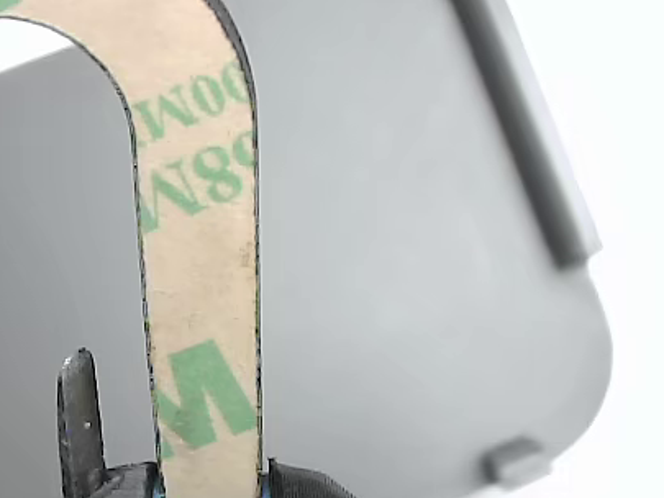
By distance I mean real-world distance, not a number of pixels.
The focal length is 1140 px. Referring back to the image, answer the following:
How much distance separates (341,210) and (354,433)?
0.058 metres

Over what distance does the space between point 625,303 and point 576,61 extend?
0.079m

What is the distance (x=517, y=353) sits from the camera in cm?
29.5

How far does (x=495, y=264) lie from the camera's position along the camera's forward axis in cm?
29.5

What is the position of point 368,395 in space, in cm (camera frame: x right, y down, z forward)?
(0.9, 3.8, 29.2)

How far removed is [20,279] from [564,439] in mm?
157

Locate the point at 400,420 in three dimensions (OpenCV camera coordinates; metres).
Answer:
(0.018, 0.044, 0.291)

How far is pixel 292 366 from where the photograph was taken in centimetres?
29.4

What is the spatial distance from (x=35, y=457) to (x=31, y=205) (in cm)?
6.8

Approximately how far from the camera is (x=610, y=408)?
1.071 feet

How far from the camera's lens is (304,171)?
0.981ft

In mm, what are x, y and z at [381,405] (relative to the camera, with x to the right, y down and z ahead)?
(13, 40, 291)

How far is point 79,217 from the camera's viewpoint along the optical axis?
0.983 feet

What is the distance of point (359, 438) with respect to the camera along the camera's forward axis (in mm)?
291

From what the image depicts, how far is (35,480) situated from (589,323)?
0.158 m

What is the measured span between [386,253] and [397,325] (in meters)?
0.019

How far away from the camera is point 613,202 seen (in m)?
0.342

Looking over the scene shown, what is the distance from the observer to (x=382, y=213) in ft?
0.971
